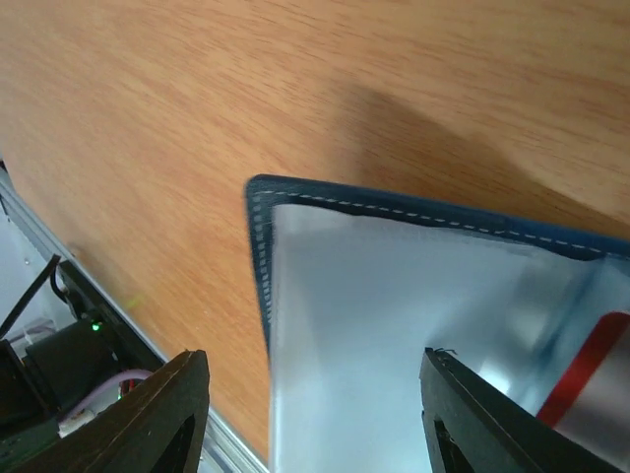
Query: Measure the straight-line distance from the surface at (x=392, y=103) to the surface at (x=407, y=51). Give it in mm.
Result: I'd say 12 millimetres.
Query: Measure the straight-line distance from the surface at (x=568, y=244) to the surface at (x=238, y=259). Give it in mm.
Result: I'd say 127 millimetres.
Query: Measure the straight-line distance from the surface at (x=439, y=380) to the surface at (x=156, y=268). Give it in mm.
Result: I'd say 204 millimetres.
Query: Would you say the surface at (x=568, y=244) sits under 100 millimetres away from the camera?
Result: Yes
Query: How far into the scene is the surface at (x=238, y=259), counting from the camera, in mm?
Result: It's roughly 171 millimetres from the lens.
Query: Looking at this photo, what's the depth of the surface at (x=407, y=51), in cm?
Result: Estimated at 8.7 centimetres.
